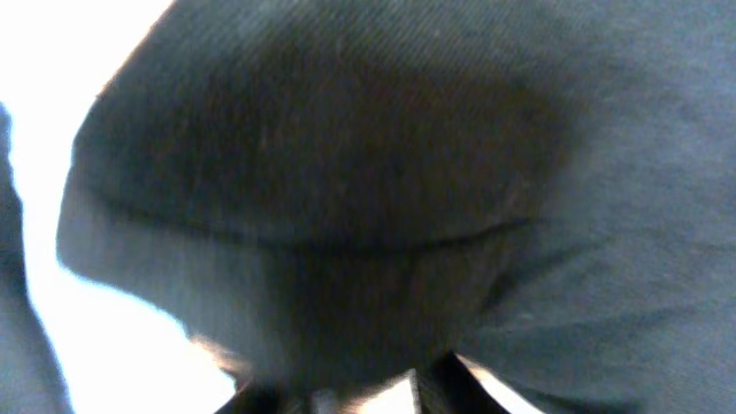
Q1. Tell me the along-axis distance from the gripper's tips to the black fabric at (336, 127). (in centimeters) Roughly is fine.
A1. About 4 cm

Q2. What lateral offset do the fingertips have to make up to be aligned with the black fabric at (336, 127)? (in centimeters) Roughly is fine.
A2. Left: 1 cm

